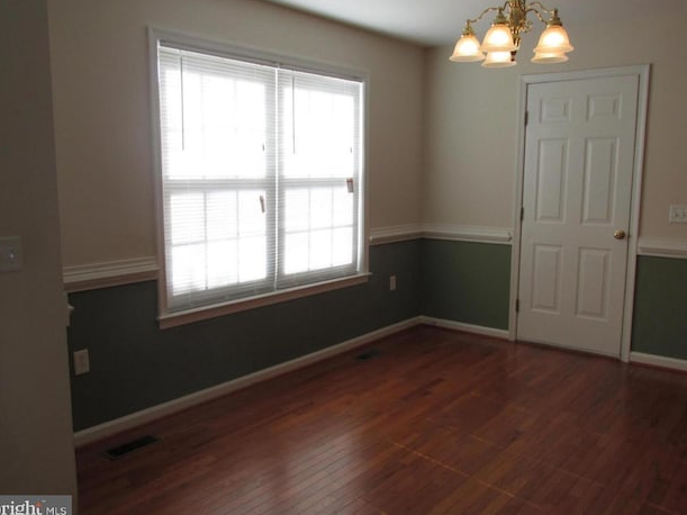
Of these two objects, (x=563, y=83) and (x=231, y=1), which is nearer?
(x=231, y=1)

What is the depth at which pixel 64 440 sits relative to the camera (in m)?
2.06

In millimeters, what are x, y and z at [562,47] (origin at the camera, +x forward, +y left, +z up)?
(2511, -952, 911)

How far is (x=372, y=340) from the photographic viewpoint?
4781 mm

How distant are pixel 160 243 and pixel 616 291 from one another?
10.6 ft

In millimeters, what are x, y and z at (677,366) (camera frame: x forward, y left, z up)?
(4045, -2329, -757)

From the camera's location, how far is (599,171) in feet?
13.9

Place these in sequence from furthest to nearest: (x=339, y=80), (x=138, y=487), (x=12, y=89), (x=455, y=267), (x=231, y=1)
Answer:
1. (x=455, y=267)
2. (x=339, y=80)
3. (x=231, y=1)
4. (x=138, y=487)
5. (x=12, y=89)

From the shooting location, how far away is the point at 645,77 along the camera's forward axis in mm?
3971

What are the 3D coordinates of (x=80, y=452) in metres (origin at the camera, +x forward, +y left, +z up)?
(2.86, 1.29, -0.96)

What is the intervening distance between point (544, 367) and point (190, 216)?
2.68 meters

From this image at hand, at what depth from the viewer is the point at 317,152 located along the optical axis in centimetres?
405

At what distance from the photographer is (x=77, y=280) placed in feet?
9.29

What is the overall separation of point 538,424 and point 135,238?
2.42m

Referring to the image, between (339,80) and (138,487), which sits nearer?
(138,487)

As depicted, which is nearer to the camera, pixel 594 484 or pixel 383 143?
pixel 594 484

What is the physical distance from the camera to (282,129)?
3763 millimetres

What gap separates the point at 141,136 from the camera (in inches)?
120

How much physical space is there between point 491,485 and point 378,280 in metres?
2.38

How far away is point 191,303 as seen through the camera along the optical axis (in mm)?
3391

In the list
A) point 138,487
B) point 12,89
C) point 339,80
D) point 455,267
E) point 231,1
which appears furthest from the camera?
point 455,267

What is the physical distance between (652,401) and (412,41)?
10.4ft

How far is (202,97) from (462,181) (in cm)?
248
